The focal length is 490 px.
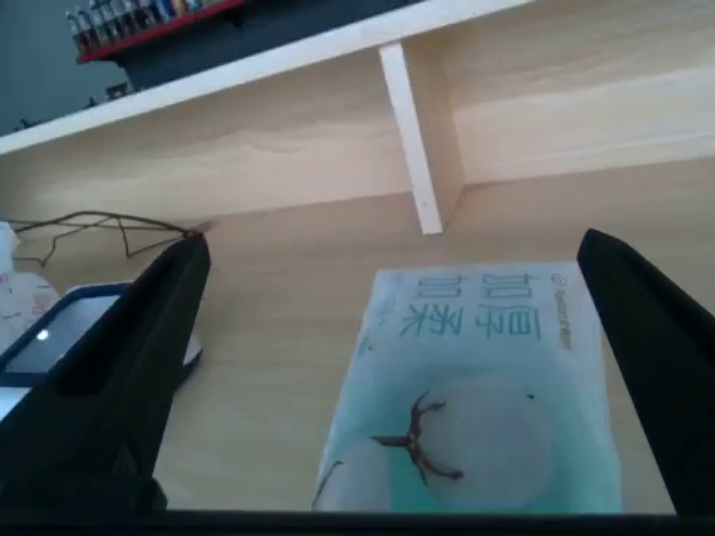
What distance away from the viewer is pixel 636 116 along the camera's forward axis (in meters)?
0.381

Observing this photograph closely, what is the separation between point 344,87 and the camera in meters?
0.487

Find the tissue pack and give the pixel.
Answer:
(483, 387)

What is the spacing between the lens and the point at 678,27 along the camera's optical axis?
340 millimetres

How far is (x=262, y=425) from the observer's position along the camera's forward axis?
0.277 m

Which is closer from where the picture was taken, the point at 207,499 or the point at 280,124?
the point at 207,499

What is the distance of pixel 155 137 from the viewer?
63.5 cm

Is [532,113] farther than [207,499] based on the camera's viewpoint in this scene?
Yes

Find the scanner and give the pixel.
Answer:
(51, 350)

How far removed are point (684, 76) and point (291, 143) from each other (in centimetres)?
37.0

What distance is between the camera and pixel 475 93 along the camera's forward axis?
423 mm

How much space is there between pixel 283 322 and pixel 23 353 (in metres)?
0.171

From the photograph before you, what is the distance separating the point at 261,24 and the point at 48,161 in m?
1.346

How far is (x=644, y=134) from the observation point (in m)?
0.386

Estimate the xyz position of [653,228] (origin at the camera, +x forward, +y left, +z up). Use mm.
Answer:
(316, -192, 25)

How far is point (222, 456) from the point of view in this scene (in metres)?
0.266

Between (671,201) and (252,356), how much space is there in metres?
0.307

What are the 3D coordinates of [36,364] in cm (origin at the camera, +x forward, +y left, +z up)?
(30.9, 20.0, -6.0)
